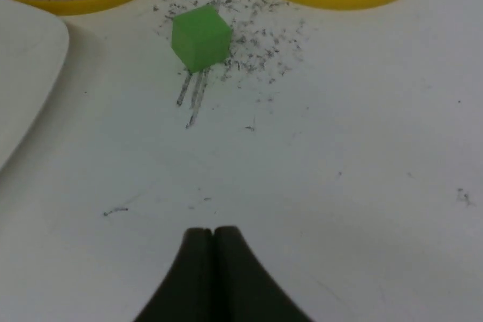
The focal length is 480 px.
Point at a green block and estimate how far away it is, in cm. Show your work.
Location: (200, 31)
Edges: (173, 49), (228, 26)
Apparent size = √((228 - 173)² + (49 - 26)²) = 60 px
Actual size ≈ 5.0 cm
Distance from the camera = focal length · actual size / apparent size = 480 · 5.0 / 60 = 40.0 cm
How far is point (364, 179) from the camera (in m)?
0.358
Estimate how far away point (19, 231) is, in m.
0.312
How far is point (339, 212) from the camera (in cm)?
34.1
